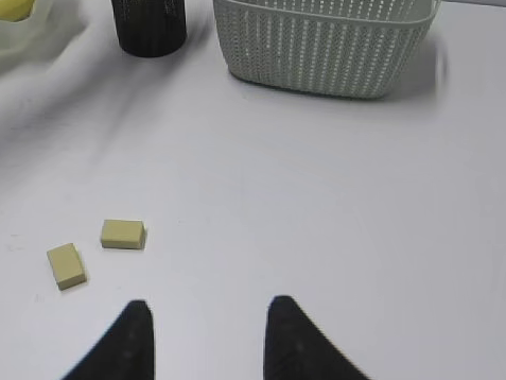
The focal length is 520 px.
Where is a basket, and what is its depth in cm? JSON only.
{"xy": [347, 47], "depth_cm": 45.1}
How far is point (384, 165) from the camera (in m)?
0.450
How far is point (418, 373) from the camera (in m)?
0.337
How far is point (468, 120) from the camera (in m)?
0.480
